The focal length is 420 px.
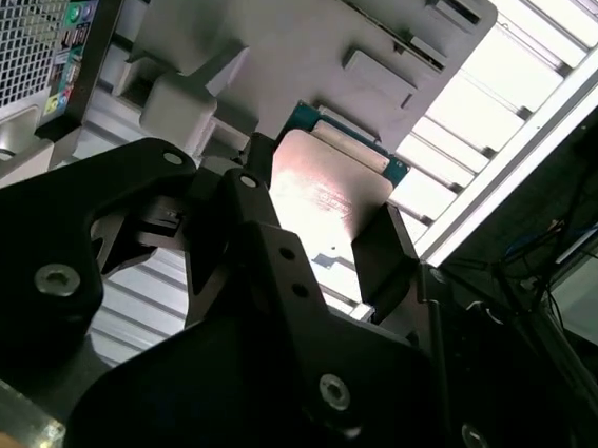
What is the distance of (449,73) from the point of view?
310mm

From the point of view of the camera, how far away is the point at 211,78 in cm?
21.8

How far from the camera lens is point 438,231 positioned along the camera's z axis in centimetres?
39.3

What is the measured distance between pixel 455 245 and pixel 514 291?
38.89 inches

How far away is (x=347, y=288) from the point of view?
0.434 metres

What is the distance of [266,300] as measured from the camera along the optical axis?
0.076 metres

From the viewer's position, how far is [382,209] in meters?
0.147

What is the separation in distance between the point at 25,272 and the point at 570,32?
36.5 cm

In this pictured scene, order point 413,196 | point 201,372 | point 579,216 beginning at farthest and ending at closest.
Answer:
point 579,216 > point 413,196 > point 201,372

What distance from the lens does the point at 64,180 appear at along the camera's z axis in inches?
3.24

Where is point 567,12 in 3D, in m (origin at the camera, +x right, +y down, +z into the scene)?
(0.190, -0.150, 0.292)

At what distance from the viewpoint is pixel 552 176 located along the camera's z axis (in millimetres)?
1242

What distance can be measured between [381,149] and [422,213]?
259mm

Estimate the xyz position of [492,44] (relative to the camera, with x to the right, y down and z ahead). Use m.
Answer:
(0.142, -0.132, 0.305)

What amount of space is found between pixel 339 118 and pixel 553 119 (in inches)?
6.79

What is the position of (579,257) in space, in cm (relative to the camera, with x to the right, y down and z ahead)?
(82.4, 9.9, 123.5)

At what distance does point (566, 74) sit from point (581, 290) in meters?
1.227

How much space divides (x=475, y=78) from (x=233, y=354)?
1.042ft

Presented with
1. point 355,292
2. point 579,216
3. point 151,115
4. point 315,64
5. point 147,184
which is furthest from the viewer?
point 579,216

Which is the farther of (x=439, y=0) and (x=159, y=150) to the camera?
(x=439, y=0)

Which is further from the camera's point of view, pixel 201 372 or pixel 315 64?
pixel 315 64

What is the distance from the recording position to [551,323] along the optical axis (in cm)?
112.2

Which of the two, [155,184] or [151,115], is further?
[151,115]
